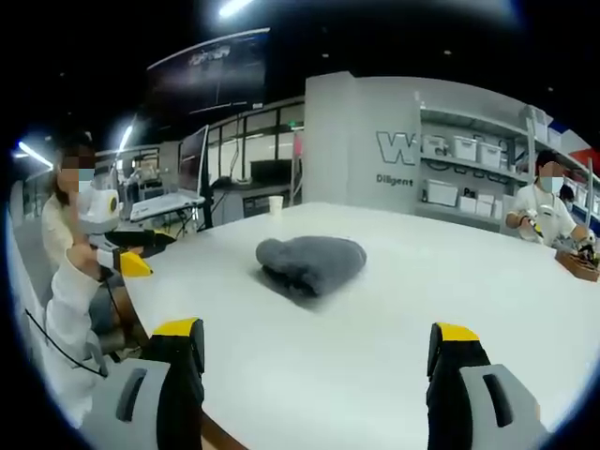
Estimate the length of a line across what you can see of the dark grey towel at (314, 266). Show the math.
Actual size ≈ 19.6 cm
Opposite edges: (263, 266), (362, 266)
Size in pixels = 362 - 263 = 99 px
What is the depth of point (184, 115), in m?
0.510
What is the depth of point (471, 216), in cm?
173.4
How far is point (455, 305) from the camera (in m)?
0.285
